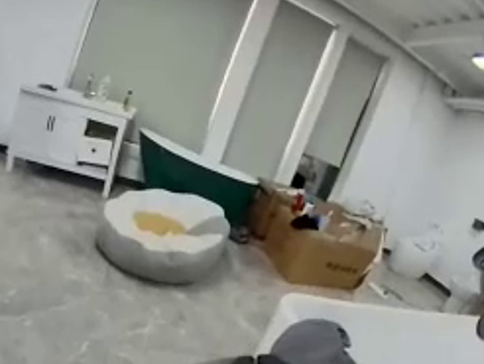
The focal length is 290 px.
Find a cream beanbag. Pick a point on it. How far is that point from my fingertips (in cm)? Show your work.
Where the fingertips would meet: pixel (267, 353), depth: about 11.0 cm
Cream beanbag: pixel (168, 237), depth: about 176.1 cm
Ahead = object depth - fingertip depth = 176.1 - 11.0 = 165.1 cm
Right of the fingertips: about -49.0 cm
Down from the fingertips: about 6.8 cm
Total distance = sqrt(ahead^2 + right^2 + down^2) = sqrt(165.1^2 + (-49.0)^2 + 6.8^2) = 172.4 cm
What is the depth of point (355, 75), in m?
3.425
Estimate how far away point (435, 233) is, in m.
3.598
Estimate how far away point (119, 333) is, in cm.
120.6
